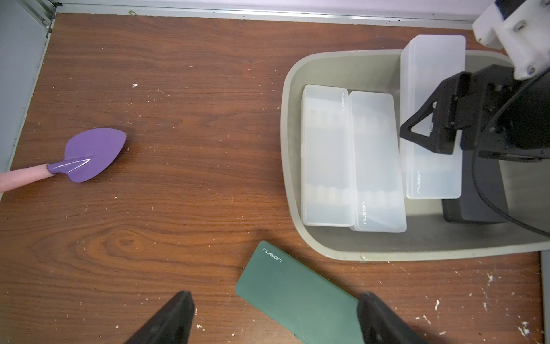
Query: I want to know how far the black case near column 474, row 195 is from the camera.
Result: About 26.6 cm.
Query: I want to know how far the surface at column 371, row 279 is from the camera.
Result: About 26.6 cm.
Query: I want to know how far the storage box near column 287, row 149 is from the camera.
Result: About 23.7 cm.
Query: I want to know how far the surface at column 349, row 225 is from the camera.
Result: About 25.2 cm.
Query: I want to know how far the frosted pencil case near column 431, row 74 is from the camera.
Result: About 24.9 cm.
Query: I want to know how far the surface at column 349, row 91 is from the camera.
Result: About 31.9 cm.
